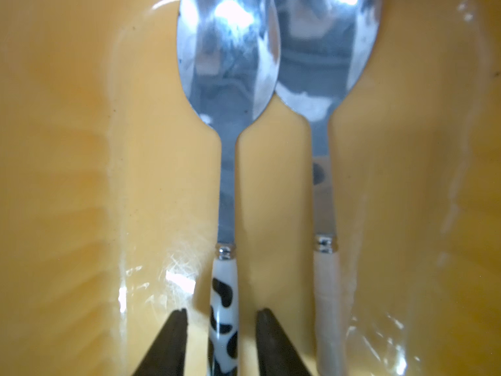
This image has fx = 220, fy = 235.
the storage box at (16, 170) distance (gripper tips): 9.1 cm
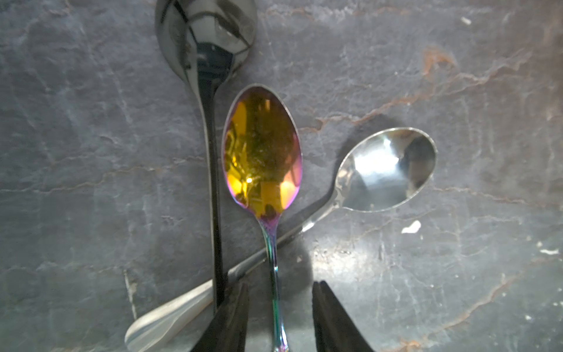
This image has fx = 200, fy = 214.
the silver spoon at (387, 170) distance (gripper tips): 7.7 cm
